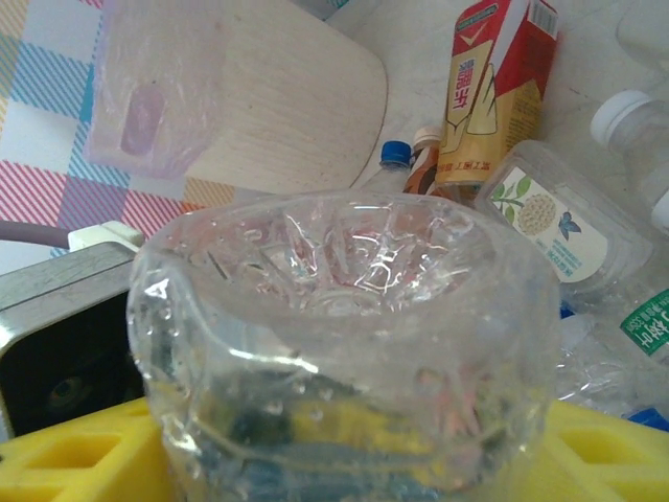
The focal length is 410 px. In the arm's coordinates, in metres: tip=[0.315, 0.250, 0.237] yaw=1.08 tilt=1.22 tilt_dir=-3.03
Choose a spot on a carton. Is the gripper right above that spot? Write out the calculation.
Carton: at (491, 94)
Spot straight below the gripper: right of the image
Offset right in the image: about -0.037 m
Offset up in the image: about 0.211 m
Image right, in the arm's axes = (cos(yaw), sin(yaw)) = (cos(1.08), sin(1.08)) = (0.471, 0.882)
Image up, in the arm's axes = (-sin(yaw), cos(yaw)) = (-0.882, 0.471)
Move = offset right * image right + offset up * image up = -0.037 * (0.471, 0.882) + 0.211 * (-0.882, 0.471) = (-0.204, 0.067) m
Goal = tip + move = (0.315, 0.250) + (-0.204, 0.067) = (0.111, 0.317) m
Distance to move = sqrt((-0.204)^2 + 0.067^2) = 0.215 m
Lined up (within 0.02 m)? 0.215 >= 0.02, so no
